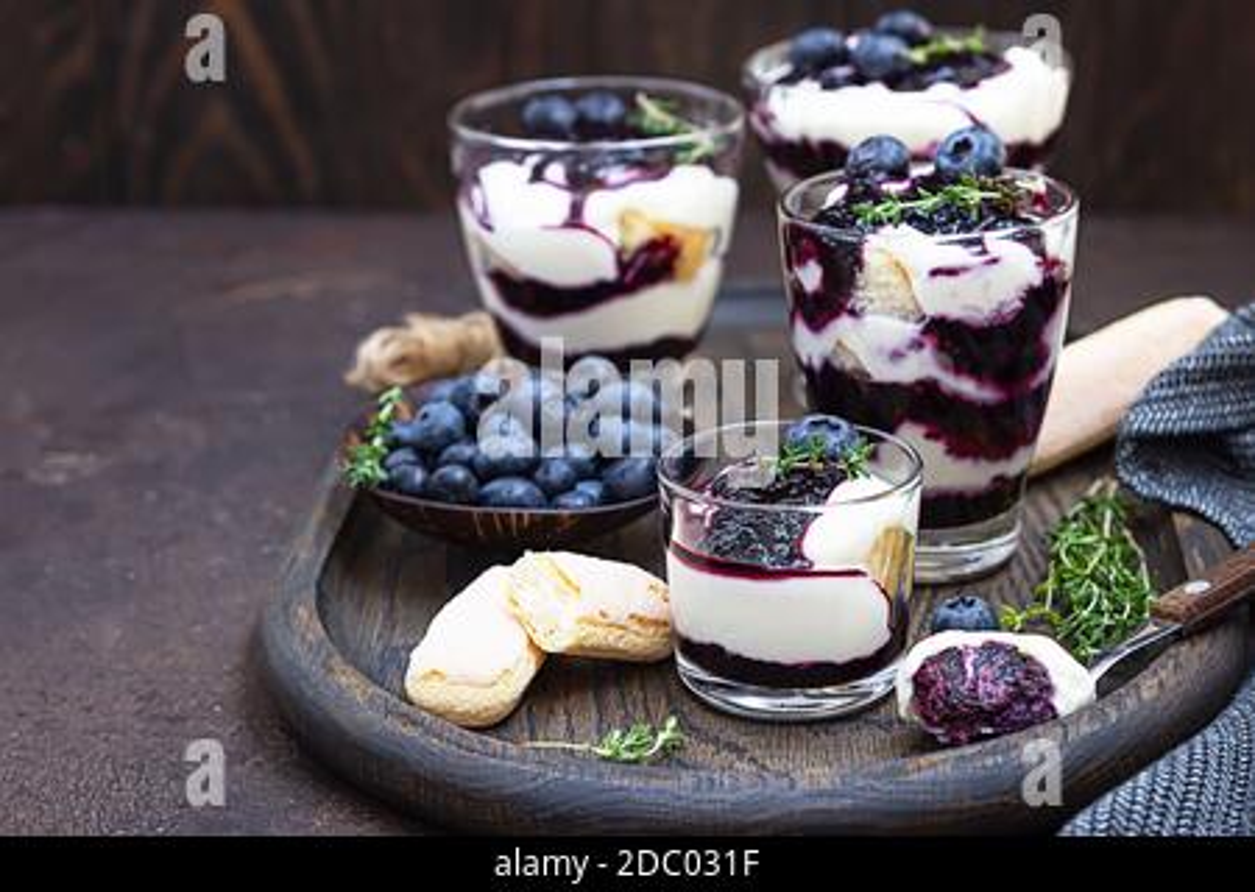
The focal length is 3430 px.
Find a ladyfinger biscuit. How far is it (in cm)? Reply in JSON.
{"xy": [592, 606], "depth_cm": 86.3}
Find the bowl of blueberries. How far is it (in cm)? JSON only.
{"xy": [514, 452], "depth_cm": 92.1}
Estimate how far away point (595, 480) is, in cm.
92.6
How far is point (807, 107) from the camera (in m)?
1.030
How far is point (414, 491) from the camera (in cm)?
92.7
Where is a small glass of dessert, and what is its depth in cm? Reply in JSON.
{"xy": [935, 324], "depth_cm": 88.4}
